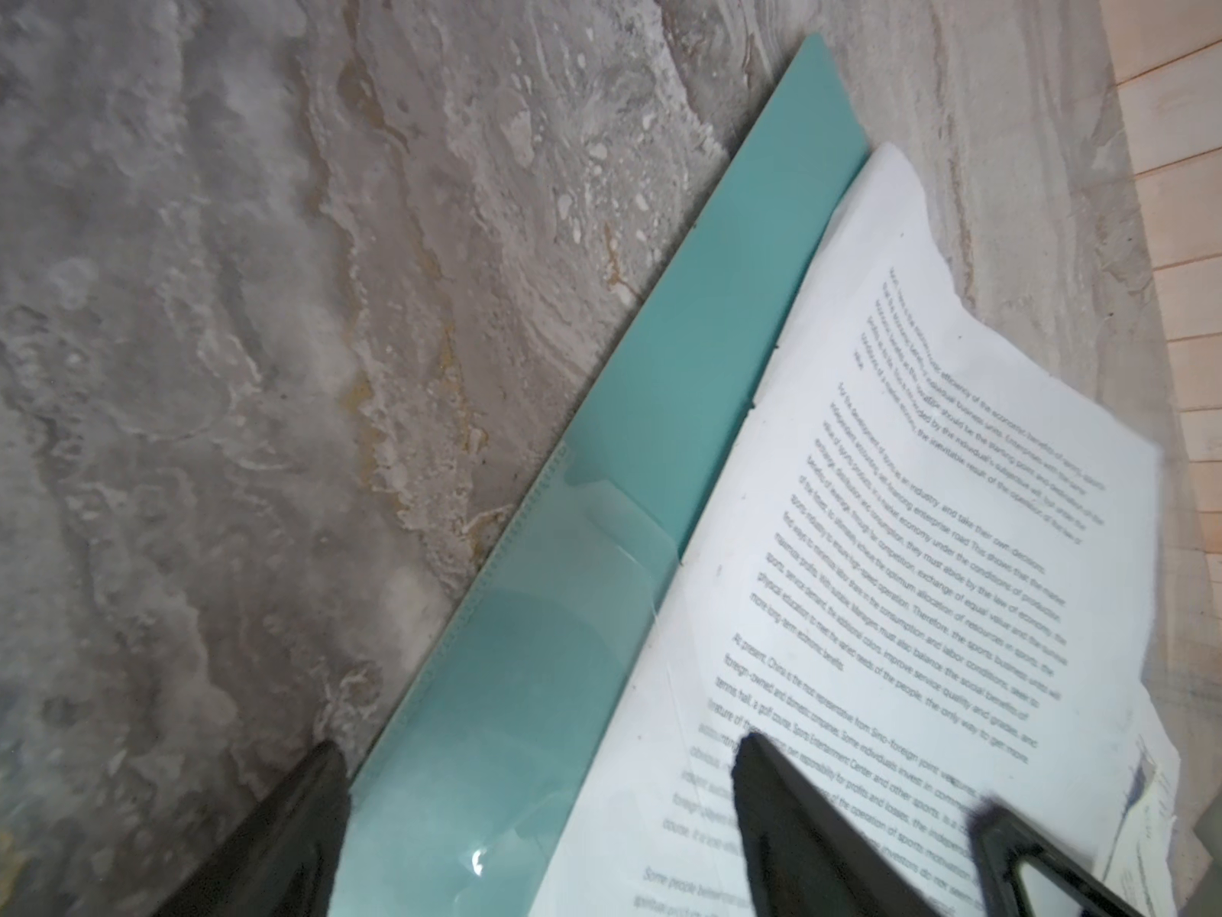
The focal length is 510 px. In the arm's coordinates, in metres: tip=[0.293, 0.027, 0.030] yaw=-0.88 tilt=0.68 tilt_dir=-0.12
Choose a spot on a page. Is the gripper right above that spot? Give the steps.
Page: pixel (907, 609)
Where the gripper would land: (485, 718)
Offset right in the image ≈ 0.163 m
Offset up in the image ≈ 0.001 m
Image right, in the arm's axes = (cos(yaw), sin(yaw)) = (cos(-0.88), sin(-0.88)) = (0.637, -0.771)
Image up, in the arm's axes = (-sin(yaw), cos(yaw)) = (0.771, 0.637)
Move = offset right × image right + offset up × image up = 0.163 × (0.637, -0.771) + 0.001 × (0.771, 0.637) = (0.105, -0.125) m
New position = tip + move = (0.293, 0.027) + (0.105, -0.125) = (0.398, -0.098) m
Length of the move = √(0.105² + (-0.125)²) = 0.163 m
Lined up (within 0.02 m)? 0.163 ≥ 0.02, so no
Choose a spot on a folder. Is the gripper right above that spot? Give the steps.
Folder: pixel (464, 791)
Where the gripper would land: (485, 718)
Offset right in the image ≈ -0.004 m
Offset up in the image ≈ -0.015 m
Image right, in the arm's axes = (cos(yaw), sin(yaw)) = (cos(-0.88), sin(-0.88)) = (0.637, -0.771)
Image up, in the arm's axes = (-sin(yaw), cos(yaw)) = (0.771, 0.637)
Move = offset right × image right + offset up × image up = -0.004 × (0.637, -0.771) + (-0.015) × (0.771, 0.637) = (-0.014, -0.006) m
New position = tip + move = (0.293, 0.027) + (-0.014, -0.006) = (0.279, 0.021) m
Length of the move = √((-0.014)² + (-0.006)²) = 0.015 m
Lined up (within 0.02 m)? 0.015 < 0.02, so yes
